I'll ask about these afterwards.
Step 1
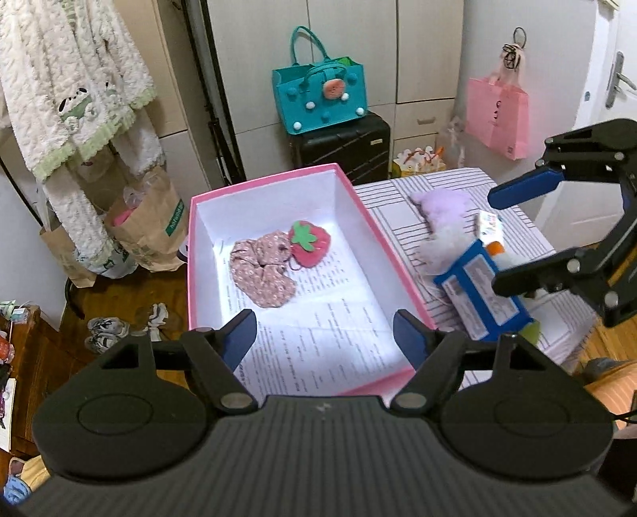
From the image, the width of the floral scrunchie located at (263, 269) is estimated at 73 mm.
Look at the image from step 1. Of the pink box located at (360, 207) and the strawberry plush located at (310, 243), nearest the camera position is the pink box.
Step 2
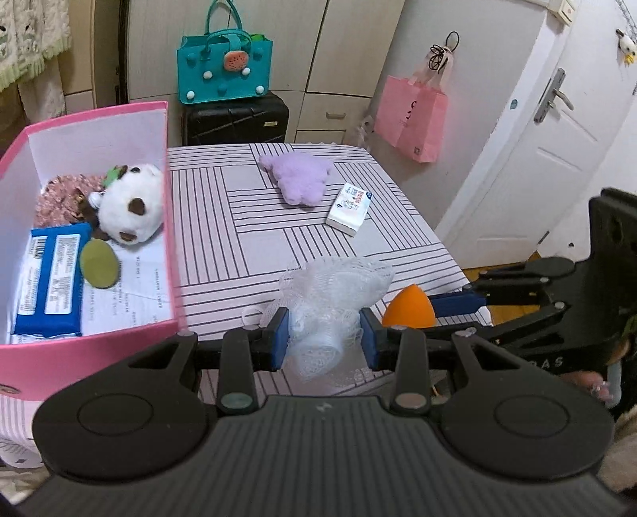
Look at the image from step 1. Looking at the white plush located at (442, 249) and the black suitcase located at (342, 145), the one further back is the black suitcase.
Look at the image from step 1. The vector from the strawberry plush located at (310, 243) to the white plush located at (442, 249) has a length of 178 mm.
